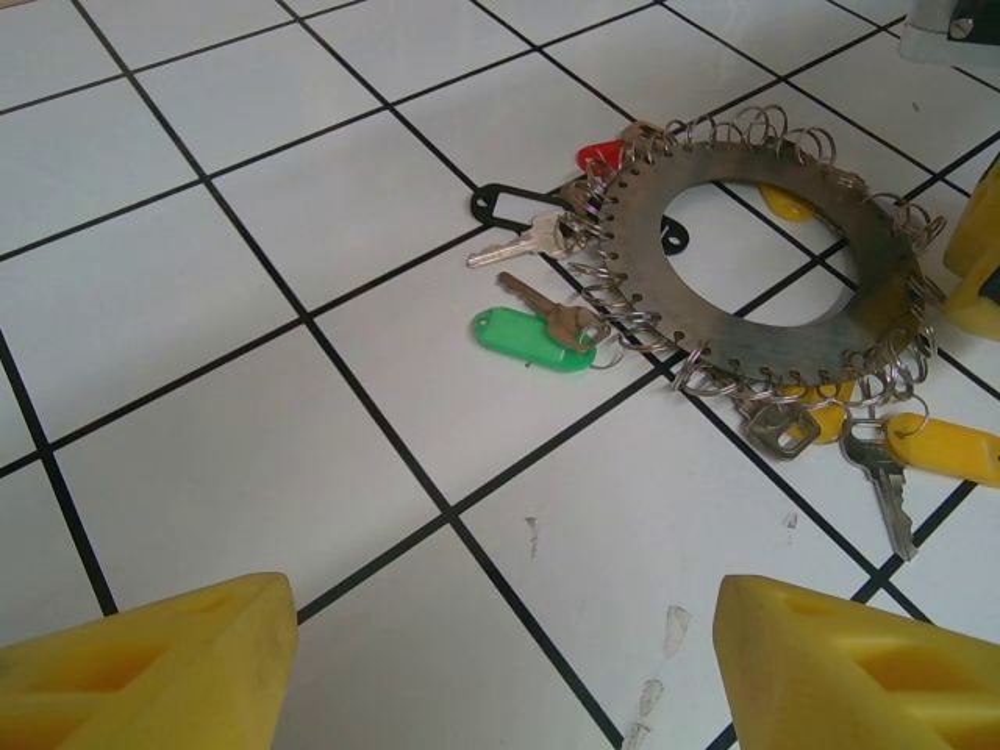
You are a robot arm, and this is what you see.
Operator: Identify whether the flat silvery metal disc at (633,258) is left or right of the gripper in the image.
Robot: right
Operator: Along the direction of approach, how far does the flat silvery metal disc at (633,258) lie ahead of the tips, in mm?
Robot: 191
